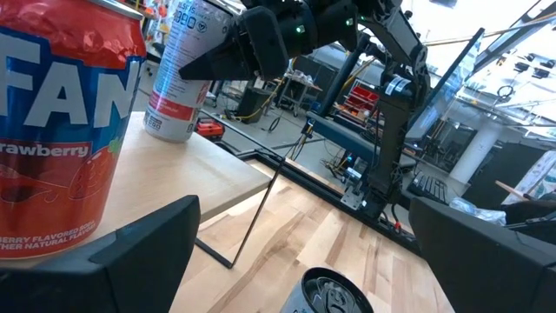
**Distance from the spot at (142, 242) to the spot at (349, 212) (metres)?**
around 0.745 m

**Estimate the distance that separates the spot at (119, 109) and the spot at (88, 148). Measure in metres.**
around 0.022 m

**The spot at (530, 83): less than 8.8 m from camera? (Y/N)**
Y

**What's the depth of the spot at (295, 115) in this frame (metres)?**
around 5.114 m

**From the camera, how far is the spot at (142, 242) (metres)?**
around 0.070 m

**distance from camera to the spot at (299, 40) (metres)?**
around 0.313 m

